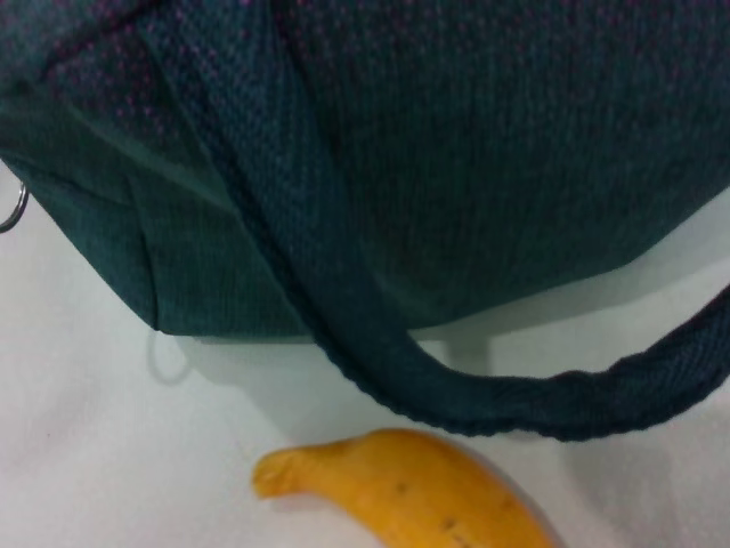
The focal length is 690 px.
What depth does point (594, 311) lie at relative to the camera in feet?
0.84

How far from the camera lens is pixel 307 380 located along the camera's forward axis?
25.3 cm
